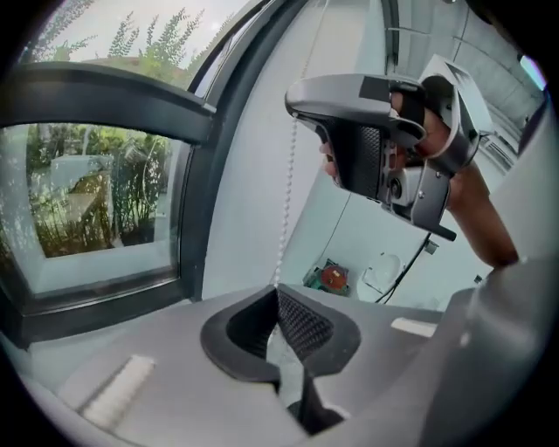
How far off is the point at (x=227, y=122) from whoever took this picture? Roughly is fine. 10 inches
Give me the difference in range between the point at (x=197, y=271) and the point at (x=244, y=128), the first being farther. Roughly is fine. 6 inches
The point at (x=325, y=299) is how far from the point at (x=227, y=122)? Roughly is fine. 14 inches
